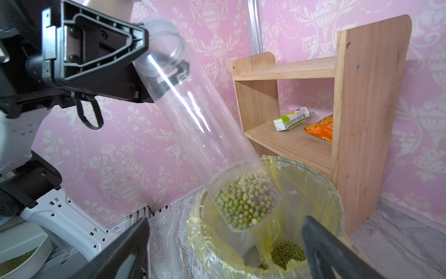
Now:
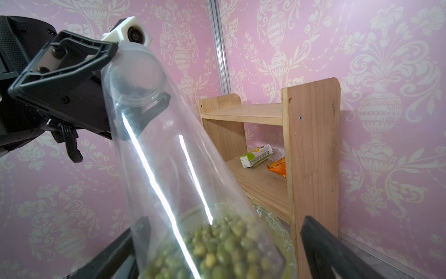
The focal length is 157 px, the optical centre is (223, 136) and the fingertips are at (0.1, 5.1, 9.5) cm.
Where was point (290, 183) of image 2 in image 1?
[336, 140]
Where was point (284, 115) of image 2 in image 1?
[338, 65]
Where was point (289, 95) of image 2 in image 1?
[348, 39]
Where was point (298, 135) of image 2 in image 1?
[352, 88]
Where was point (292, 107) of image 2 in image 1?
[349, 54]
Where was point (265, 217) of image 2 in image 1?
[307, 172]
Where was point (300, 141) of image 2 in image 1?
[353, 95]
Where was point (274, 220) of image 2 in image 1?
[317, 174]
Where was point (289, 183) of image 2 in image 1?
[335, 140]
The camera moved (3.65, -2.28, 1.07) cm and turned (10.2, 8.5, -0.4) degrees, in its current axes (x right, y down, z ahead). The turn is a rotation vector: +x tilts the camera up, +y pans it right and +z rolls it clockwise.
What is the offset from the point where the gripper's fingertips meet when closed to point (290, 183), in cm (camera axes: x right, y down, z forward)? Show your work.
In image 1: (336, 140)
Lens distortion: small, but non-square pixels can throw off triangulation
Depth ≈ 31.4 cm
Right of the camera ≈ 13.6 cm
Down from the camera ≈ 8.7 cm
Offset = (right, down, depth) − fingertips = (13.6, 8.7, 31.4) − (0.1, 5.1, 9.5) = (13.5, 3.6, 21.9) cm
Between the fingers? no
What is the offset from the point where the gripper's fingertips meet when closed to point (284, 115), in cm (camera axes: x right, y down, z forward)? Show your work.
In image 1: (338, 65)
Lens distortion: small
With the camera's turn undone = (338, 65) rotated by (-10.2, -8.5, 0.4) degrees = (301, 102)
Parallax in x = 301 − 284 = 17 px
Pixels from centre = 301 − 223 = 78 px
Depth = (focal length × move right − pixels from centre × move ahead) / parallax = (157 × 3.65 − 78 × 1.07) / 17 = (573.05 − 83.46) / 17 = 489.59 / 17 = 28.8 cm
Right of the camera ≈ 11.3 cm
Down from the camera ≈ -3.6 cm
Offset = (right, down, depth) − fingertips = (11.3, -3.6, 28.8) − (0.1, 5.1, 9.5) = (11.2, -8.7, 19.3) cm
Between the fingers? no
